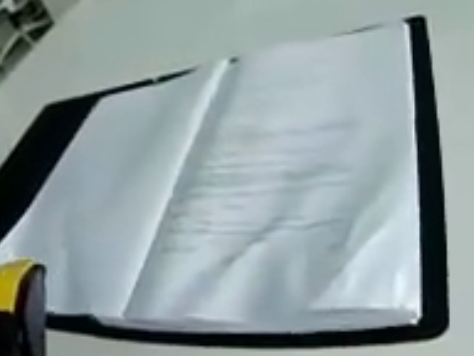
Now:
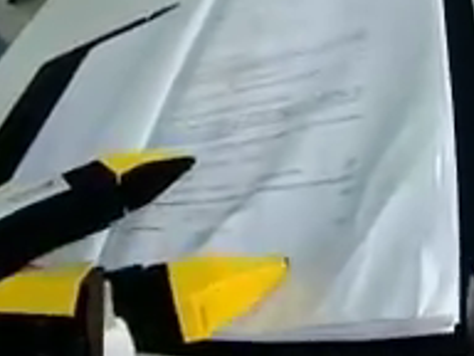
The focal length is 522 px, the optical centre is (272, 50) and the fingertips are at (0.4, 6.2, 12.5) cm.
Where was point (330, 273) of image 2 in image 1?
[327, 280]
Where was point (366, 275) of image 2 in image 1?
[355, 282]
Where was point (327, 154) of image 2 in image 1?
[324, 207]
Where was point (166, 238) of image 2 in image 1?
[198, 257]
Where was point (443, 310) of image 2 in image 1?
[410, 306]
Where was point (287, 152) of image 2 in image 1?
[293, 203]
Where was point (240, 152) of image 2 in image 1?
[254, 199]
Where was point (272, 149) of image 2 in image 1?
[281, 200]
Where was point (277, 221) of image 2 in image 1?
[287, 249]
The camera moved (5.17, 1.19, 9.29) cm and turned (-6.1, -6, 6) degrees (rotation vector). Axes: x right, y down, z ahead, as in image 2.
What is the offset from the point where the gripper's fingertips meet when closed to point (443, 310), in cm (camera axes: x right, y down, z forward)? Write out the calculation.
Same point in image 1: (410, 306)
Lens distortion: too large to triangulate
Estimated depth ≈ 14.7 cm
Right of the camera ≈ 5.5 cm
Down from the camera ≈ 8.4 cm
Offset = (right, down, depth) - fingertips = (5.5, 8.4, 14.7) - (0.4, 6.2, 12.5) = (5.1, 2.2, 2.2) cm
Between the fingers? no
